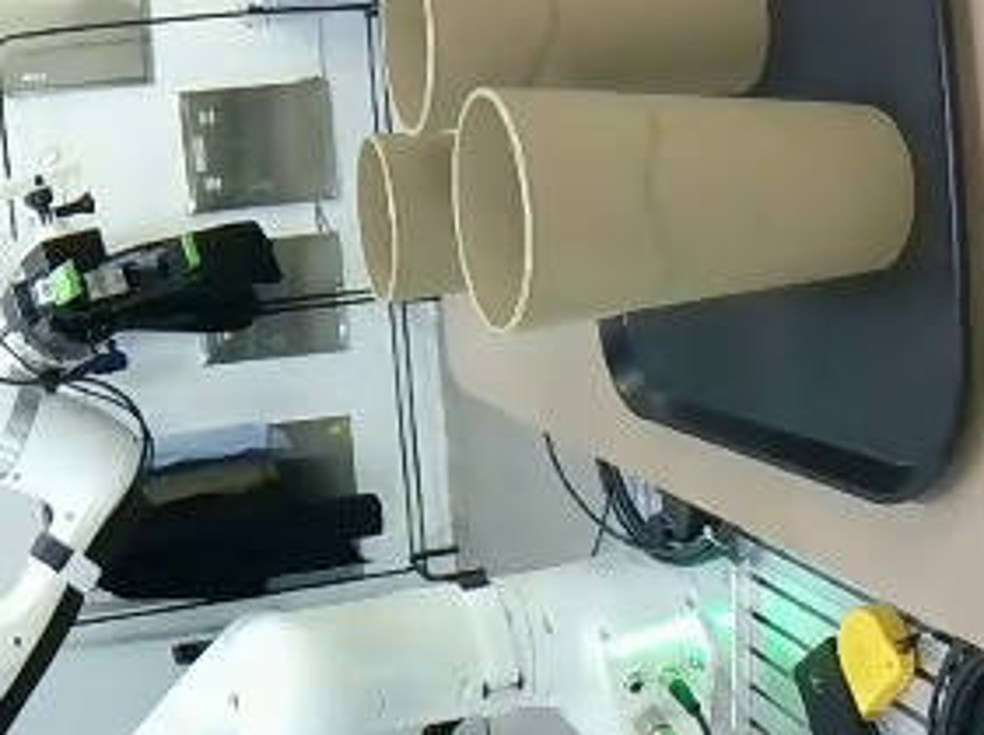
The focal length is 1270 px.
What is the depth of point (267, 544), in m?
4.07
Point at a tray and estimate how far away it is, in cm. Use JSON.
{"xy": [831, 383], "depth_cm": 52.0}
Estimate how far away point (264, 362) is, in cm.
418.4
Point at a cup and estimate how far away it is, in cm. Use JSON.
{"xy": [481, 8], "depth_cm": 47.5}
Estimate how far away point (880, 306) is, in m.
0.47
